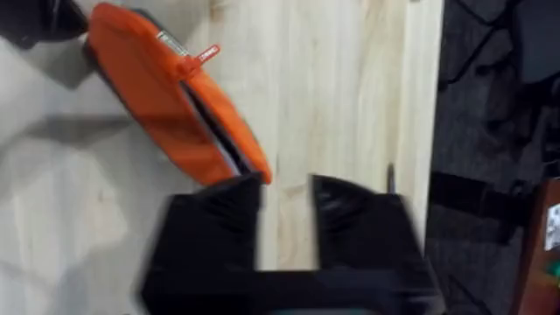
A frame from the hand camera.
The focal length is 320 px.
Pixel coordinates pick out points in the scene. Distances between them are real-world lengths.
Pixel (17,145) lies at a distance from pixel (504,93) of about 253 centimetres.
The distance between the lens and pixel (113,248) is 35 centimetres.
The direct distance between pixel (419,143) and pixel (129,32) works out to 49 centimetres.
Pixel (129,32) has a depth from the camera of 26 centimetres.
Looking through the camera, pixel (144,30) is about 26 centimetres away.
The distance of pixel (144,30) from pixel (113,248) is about 24 centimetres.
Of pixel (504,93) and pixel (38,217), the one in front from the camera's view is pixel (38,217).
